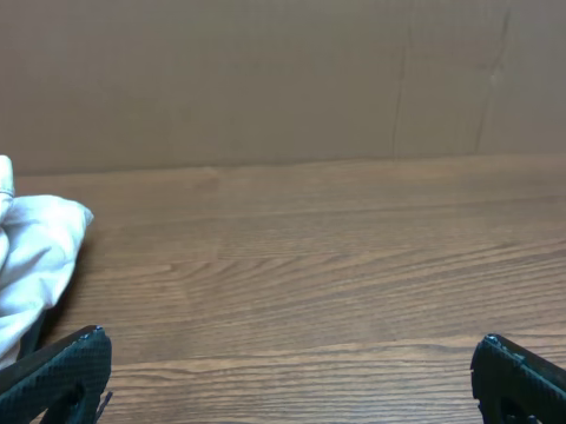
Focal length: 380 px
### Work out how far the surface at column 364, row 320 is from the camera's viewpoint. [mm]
324 mm

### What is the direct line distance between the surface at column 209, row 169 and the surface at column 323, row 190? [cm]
19.3 cm

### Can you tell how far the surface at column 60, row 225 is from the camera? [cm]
35.7 cm

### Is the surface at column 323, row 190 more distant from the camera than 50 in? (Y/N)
N

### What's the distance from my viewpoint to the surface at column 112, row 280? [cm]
38.1 cm

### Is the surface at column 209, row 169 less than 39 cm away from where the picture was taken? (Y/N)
N

